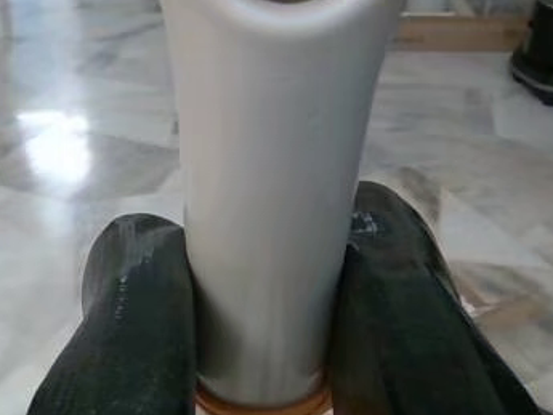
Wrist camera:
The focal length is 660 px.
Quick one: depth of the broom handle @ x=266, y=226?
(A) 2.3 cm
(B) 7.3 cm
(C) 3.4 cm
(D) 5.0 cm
B
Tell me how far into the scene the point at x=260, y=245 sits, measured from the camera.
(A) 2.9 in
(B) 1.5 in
A
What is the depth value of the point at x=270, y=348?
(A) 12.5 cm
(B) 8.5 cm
B
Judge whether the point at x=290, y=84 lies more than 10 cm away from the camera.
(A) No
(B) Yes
A
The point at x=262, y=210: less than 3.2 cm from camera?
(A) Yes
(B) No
B
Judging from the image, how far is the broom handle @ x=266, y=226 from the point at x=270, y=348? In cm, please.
2.1 cm
